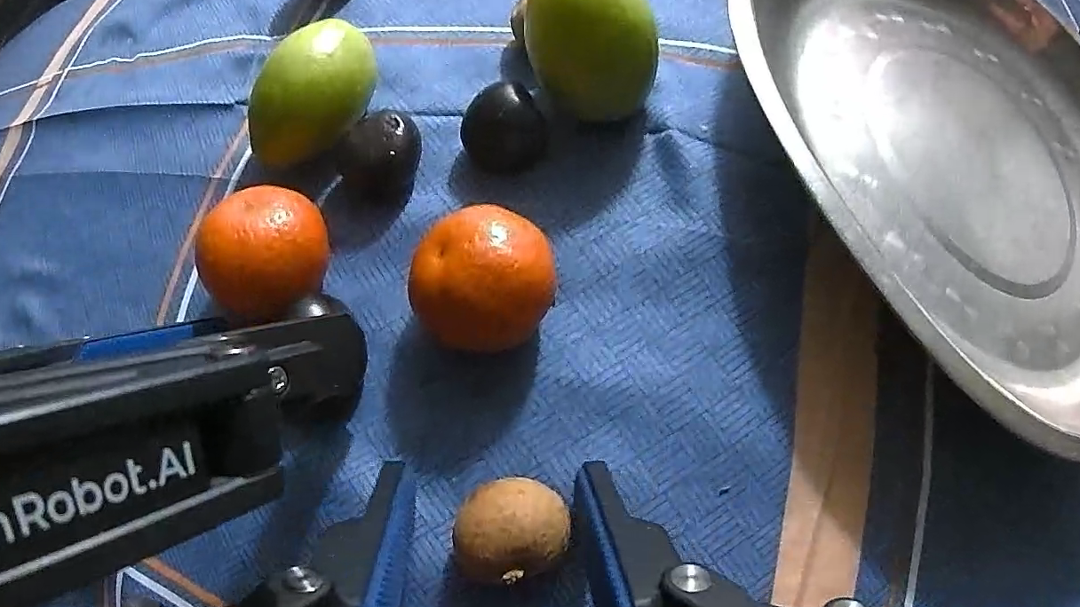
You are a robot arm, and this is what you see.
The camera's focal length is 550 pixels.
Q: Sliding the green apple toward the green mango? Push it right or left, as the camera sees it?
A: left
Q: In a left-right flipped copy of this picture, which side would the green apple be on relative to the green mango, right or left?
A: left
